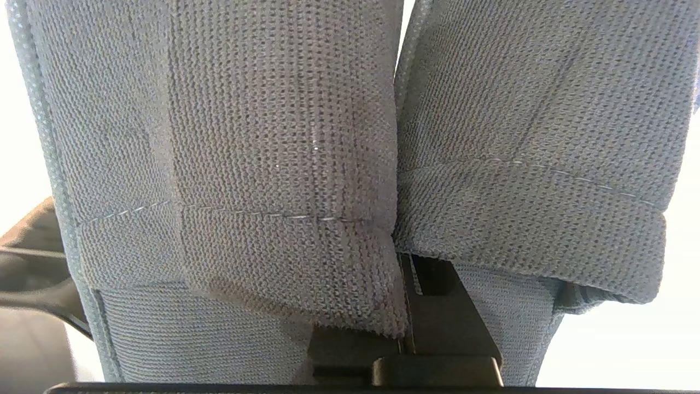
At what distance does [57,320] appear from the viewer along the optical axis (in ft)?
0.809

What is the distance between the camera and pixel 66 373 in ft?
0.864

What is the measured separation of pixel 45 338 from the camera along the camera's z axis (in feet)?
0.828

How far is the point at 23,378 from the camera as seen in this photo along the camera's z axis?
26.7 cm

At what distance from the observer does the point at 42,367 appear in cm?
26.2

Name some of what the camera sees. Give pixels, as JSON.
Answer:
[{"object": "slippers", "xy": [284, 164]}]

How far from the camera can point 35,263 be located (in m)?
0.297
